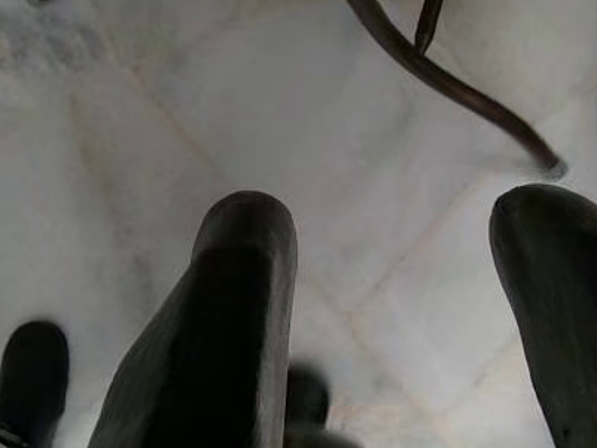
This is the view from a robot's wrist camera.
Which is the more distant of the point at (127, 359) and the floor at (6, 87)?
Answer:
the floor at (6, 87)
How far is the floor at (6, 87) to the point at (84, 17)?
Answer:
4.8 in
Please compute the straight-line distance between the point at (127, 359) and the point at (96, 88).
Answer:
26.8 in
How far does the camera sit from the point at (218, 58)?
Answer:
27.1 in
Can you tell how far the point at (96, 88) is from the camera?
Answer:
27.2 in
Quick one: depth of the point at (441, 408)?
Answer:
26.1 in
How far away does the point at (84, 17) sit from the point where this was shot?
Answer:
27.4 in
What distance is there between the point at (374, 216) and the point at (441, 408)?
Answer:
8.6 in
